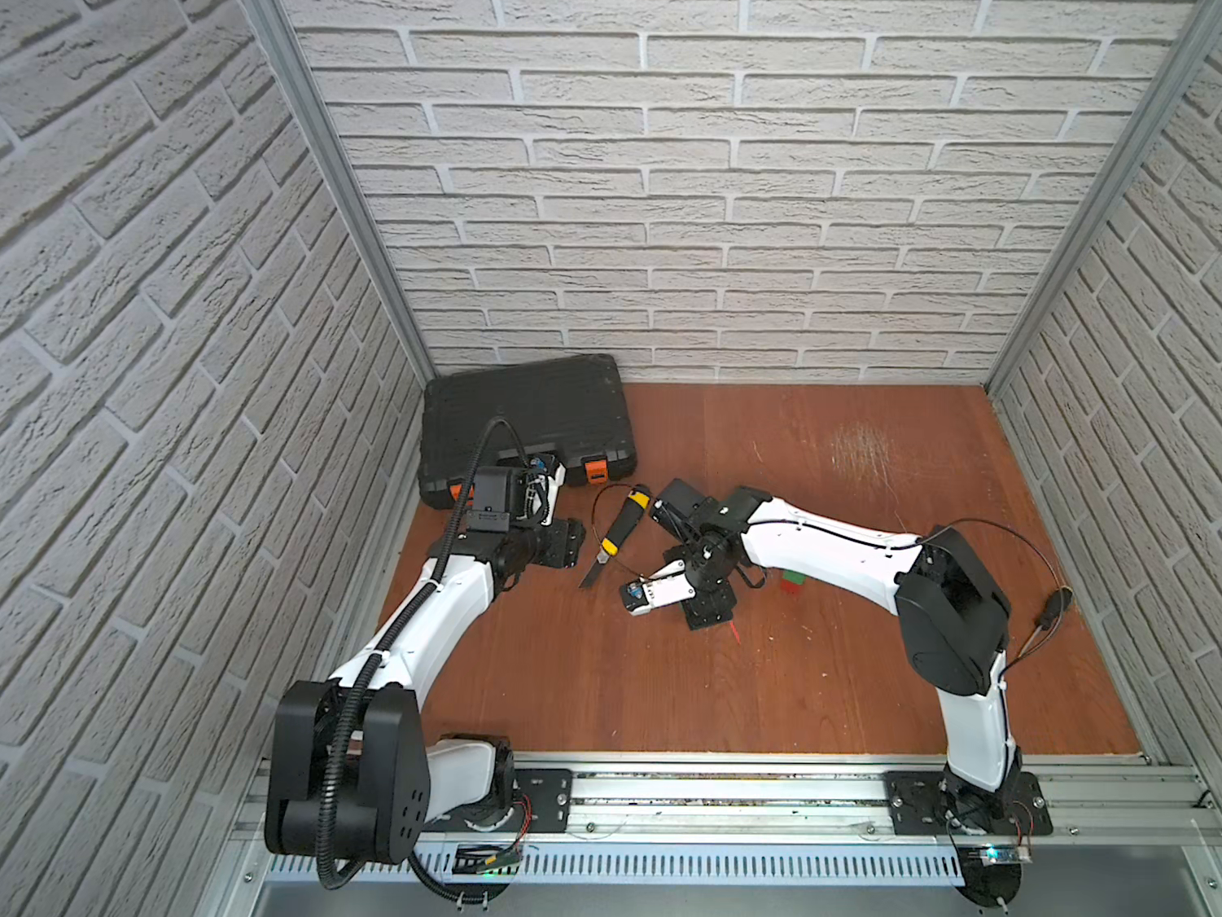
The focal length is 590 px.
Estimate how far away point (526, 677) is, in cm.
85.3
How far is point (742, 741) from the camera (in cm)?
80.7
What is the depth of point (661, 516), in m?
0.737
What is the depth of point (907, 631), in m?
0.513
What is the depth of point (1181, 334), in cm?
79.8
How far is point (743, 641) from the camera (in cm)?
89.1
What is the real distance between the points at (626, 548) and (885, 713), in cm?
46.1
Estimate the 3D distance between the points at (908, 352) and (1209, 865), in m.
0.877
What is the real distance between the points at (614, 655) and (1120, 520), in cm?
80.4
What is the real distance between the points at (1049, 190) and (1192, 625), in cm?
67.8
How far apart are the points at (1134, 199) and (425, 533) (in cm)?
124.7
